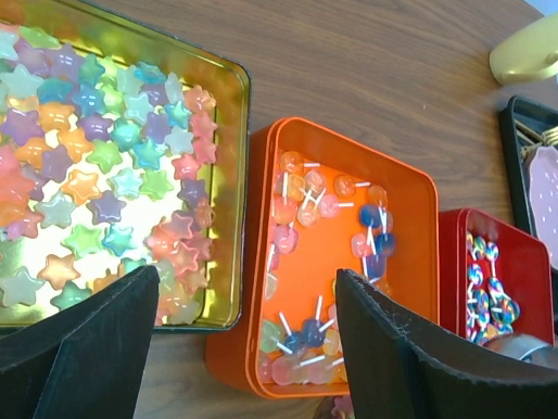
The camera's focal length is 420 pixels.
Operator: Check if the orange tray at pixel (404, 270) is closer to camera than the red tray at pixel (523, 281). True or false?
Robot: True.
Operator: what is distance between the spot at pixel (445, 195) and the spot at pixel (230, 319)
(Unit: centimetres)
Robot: About 34.2 centimetres.
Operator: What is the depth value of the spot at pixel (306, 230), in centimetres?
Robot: About 35.5 centimetres.
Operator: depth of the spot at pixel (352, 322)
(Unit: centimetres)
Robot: About 12.0 centimetres.
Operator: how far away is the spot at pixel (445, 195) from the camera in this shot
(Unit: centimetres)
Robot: About 49.7 centimetres.
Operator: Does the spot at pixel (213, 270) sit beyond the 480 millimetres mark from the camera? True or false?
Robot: False.
